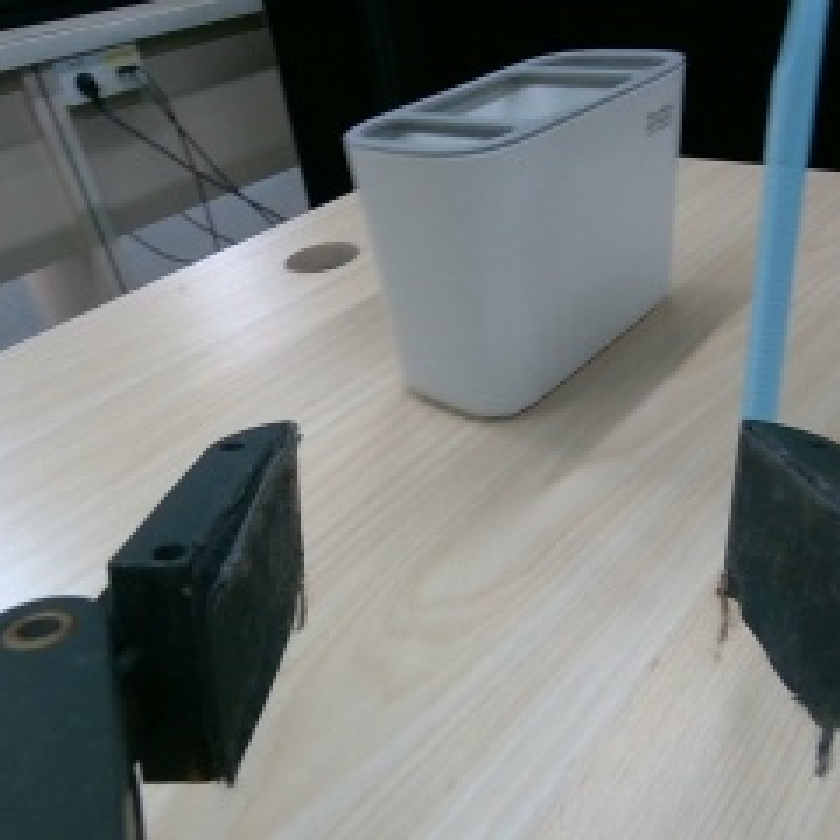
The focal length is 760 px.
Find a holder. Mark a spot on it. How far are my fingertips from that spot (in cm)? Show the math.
Where the fingertips would meet: at (523, 470), depth ≈ 11.4 cm
Holder: at (523, 225), depth ≈ 27.0 cm
Forward = object depth - fingertip depth = 27.0 - 11.4 = 15.6 cm
Right of the fingertips ≈ 1.3 cm
Down from the fingertips ≈ -7.7 cm
Distance = sqrt(forward^2 + right^2 + down^2) = sqrt(15.6^2 + 1.3^2 + (-7.7)^2) = 17.4 cm
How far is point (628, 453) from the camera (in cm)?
28.8
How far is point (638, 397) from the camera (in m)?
0.317
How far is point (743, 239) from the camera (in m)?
0.434
